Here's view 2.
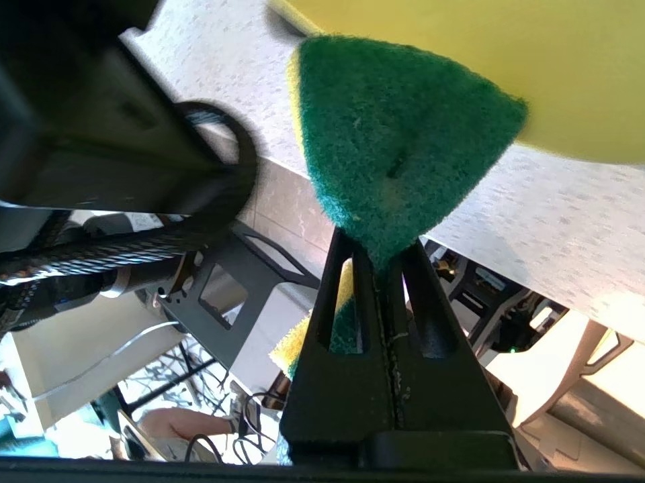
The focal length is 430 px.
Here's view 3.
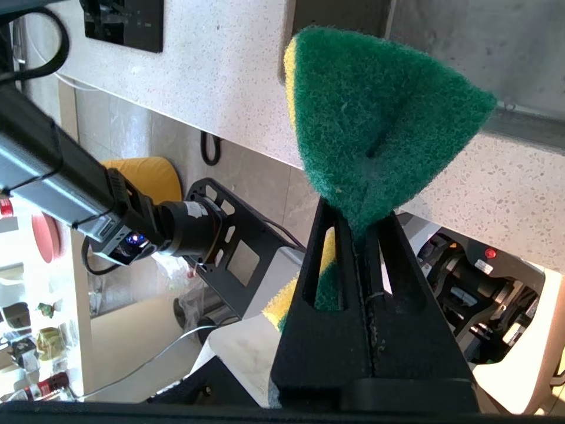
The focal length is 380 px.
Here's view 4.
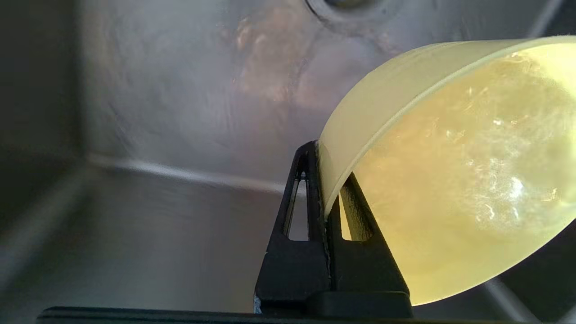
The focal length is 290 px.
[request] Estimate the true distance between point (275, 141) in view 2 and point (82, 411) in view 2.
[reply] 199.2 cm
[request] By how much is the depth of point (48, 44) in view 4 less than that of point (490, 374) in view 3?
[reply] 75.3 cm
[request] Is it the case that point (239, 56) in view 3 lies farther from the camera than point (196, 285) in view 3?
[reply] no
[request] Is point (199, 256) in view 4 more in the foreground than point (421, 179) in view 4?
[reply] no
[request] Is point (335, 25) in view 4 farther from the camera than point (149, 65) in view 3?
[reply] no
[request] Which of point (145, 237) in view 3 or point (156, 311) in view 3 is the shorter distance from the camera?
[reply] point (145, 237) in view 3
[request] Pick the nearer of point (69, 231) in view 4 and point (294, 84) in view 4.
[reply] point (69, 231) in view 4
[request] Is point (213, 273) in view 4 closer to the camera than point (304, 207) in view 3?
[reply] yes
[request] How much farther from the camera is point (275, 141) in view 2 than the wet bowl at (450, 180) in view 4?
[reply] 20.9 cm
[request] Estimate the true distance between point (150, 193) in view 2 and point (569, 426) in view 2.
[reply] 148.7 cm
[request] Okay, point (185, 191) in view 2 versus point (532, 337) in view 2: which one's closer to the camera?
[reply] point (185, 191) in view 2
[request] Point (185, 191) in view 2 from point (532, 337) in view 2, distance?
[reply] 106.9 cm
